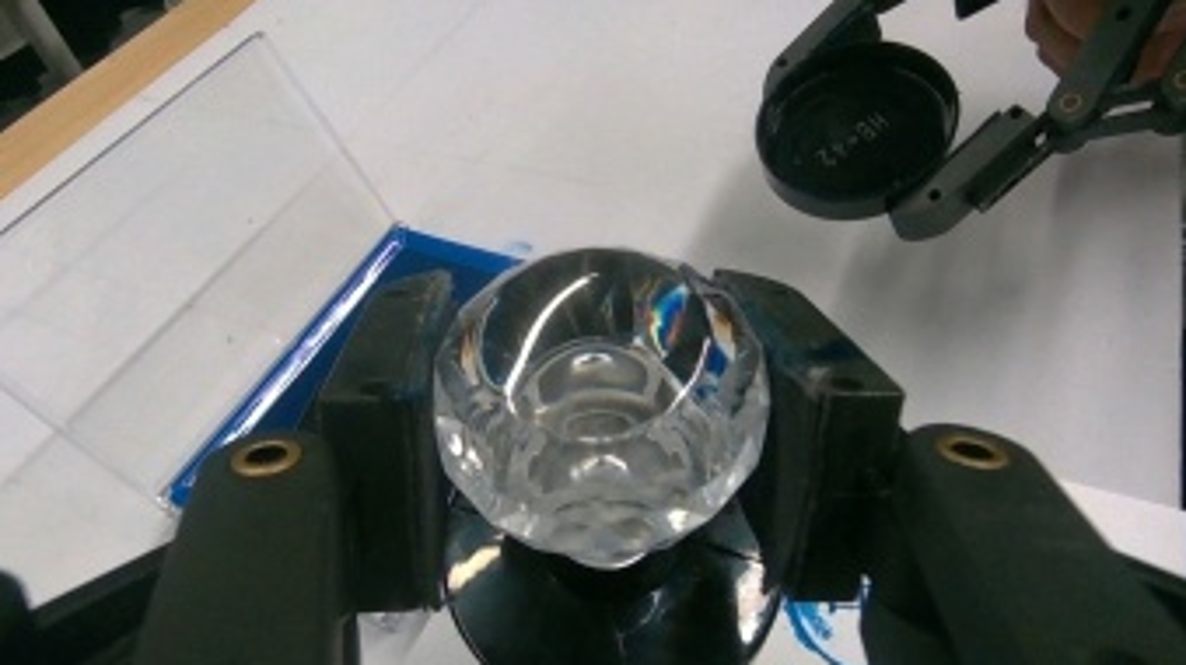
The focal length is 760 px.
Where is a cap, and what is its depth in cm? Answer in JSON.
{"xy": [858, 127], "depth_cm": 21.4}
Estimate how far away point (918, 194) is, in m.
0.202
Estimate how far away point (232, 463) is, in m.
0.077
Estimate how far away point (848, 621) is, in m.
0.202
